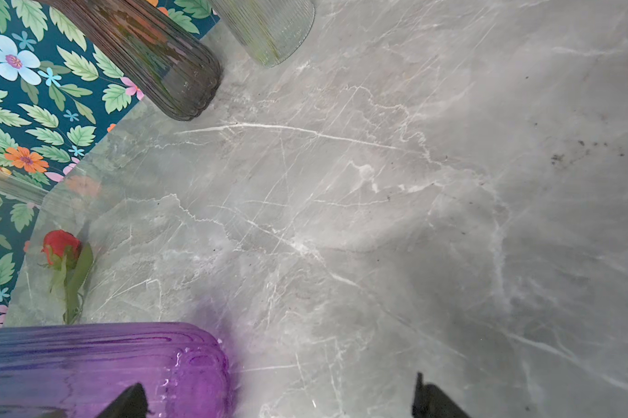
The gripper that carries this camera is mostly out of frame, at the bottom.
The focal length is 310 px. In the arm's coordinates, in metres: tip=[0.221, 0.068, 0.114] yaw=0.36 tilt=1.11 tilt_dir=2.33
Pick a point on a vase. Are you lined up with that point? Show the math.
Vase: pixel (159, 56)
Where the gripper would land if it went straight down: (396, 401)
Offset right in the picture: about -0.184 m
Offset up in the picture: about 0.341 m
Picture right, in the arm's axes = (cos(yaw), sin(yaw)) = (cos(0.36), sin(0.36)) = (0.936, 0.352)
Picture up, in the arm's axes = (-sin(yaw), cos(yaw)) = (-0.352, 0.936)
Move = offset right * picture right + offset up * picture up = -0.184 * (0.936, 0.352) + 0.341 * (-0.352, 0.936) = (-0.292, 0.254) m
New position = tip + move = (0.221, 0.068) + (-0.292, 0.254) = (-0.071, 0.322) m
Length of the move = sqrt((-0.292)^2 + 0.254^2) = 0.387 m
Lined up (within 0.02 m)? 0.387 >= 0.02, so no
